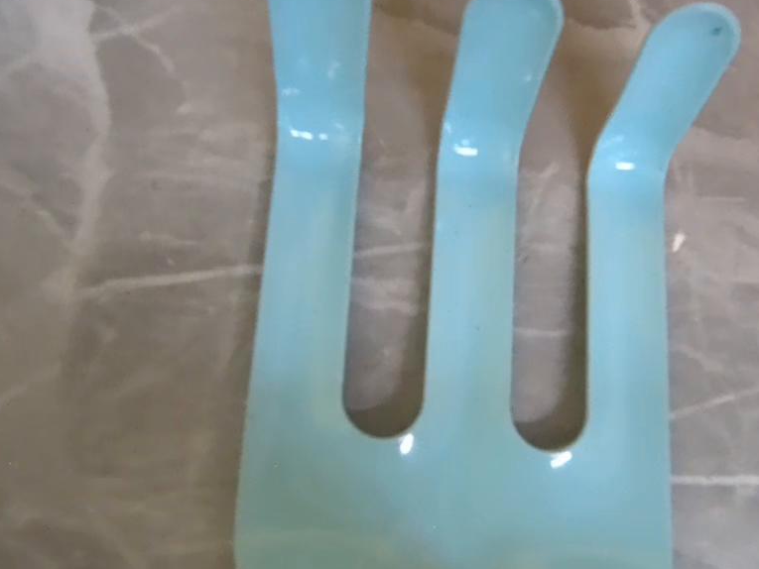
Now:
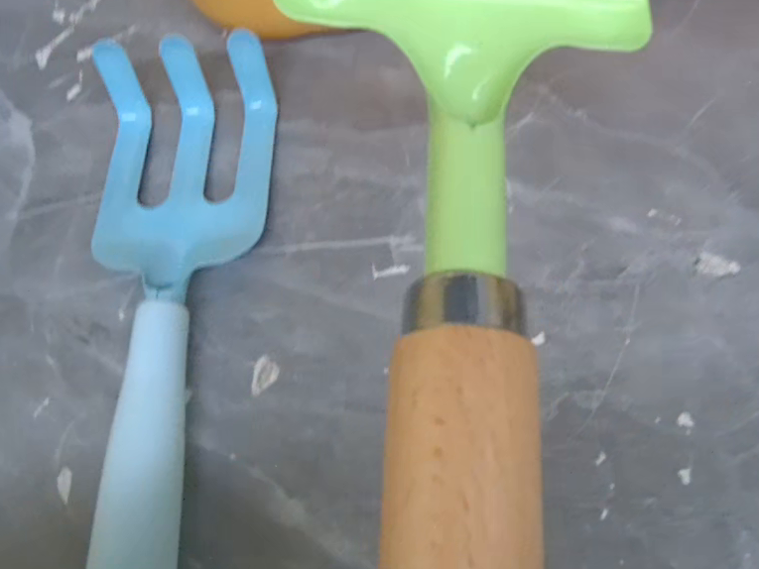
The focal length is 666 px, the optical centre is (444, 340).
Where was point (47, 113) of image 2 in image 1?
out of view
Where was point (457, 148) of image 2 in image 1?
moved
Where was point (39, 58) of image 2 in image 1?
out of view
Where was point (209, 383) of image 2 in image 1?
out of view
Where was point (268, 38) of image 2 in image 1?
out of view
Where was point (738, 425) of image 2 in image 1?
out of view
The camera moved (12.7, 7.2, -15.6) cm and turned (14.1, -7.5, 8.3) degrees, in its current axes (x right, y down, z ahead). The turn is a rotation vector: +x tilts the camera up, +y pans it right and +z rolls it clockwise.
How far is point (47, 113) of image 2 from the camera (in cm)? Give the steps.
Match in image 1: out of view, so can't triangulate
Estimated depth ≈ 28.2 cm
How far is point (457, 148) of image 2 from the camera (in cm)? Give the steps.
Match in image 1: it moved, so can't triangulate
Estimated depth ≈ 11.9 cm
